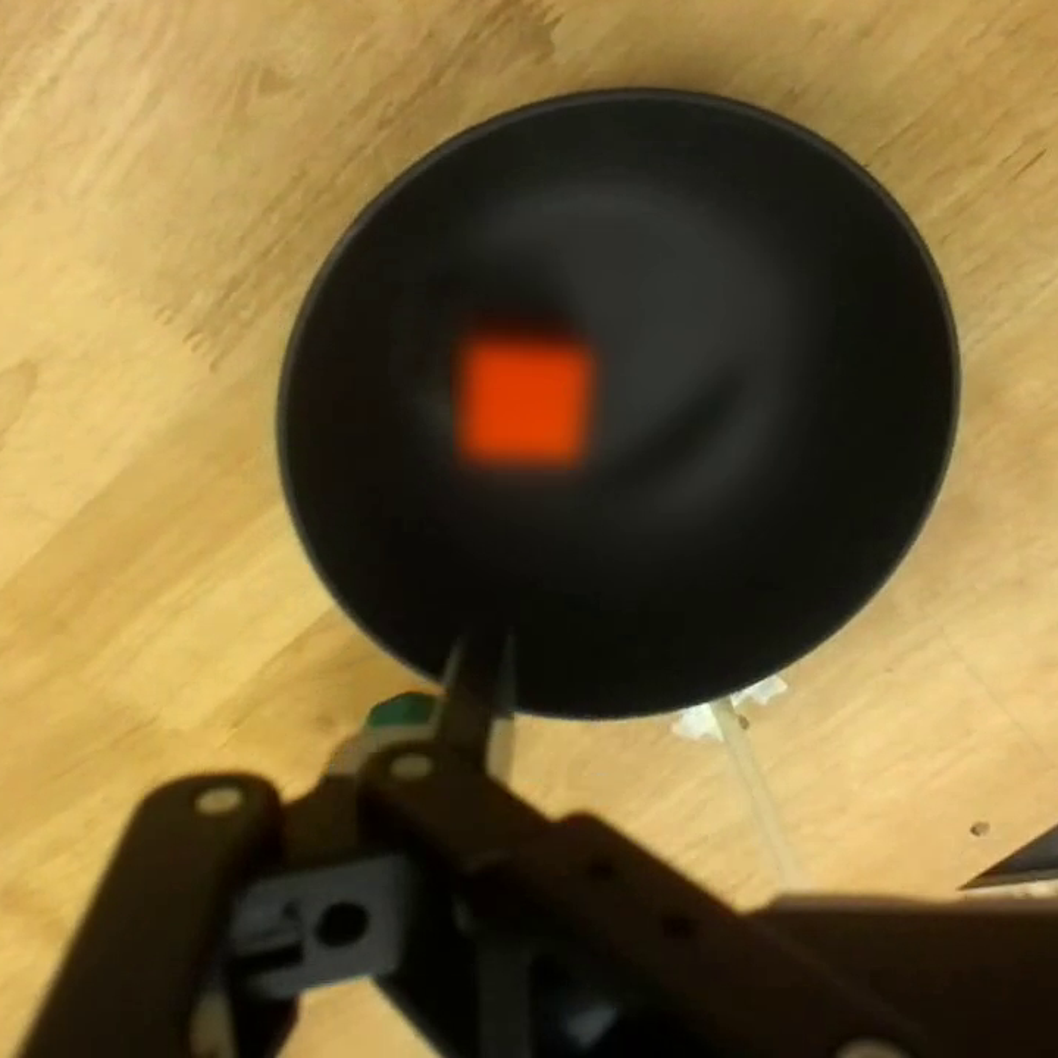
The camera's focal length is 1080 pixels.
Is the orange block @ (522, 372) more than 8 cm wide from edge to edge? Answer in JSON.
Answer: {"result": false}
Could you work out how the matte black bowl @ (645, 218) must move to reach the orange block @ (522, 372), in terms of the camera's left/right, up/down and forward/back? Give it in centimetres. Use signs: + is right and up and forward. Answer in JSON.
Answer: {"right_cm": -3.5, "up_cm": -4.3, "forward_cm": 0.2}
